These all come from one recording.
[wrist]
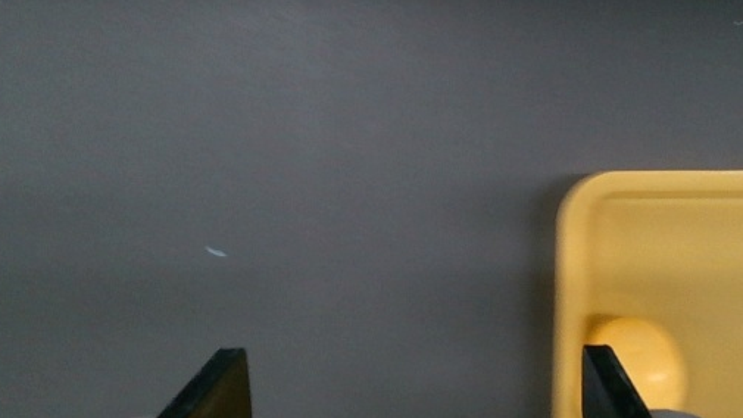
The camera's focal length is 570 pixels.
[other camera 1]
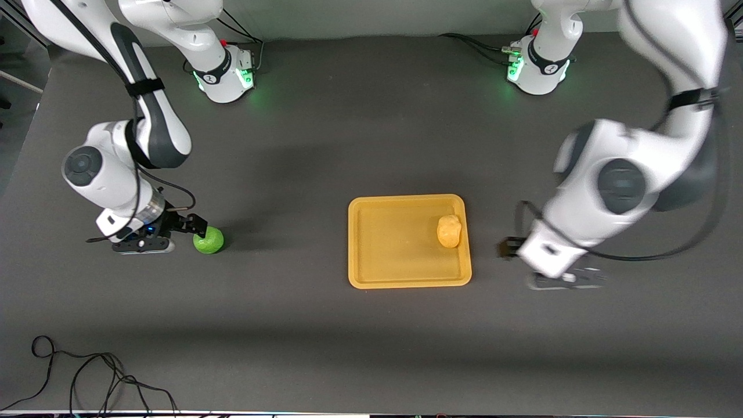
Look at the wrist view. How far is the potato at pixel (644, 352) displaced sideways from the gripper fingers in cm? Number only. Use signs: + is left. -14.2
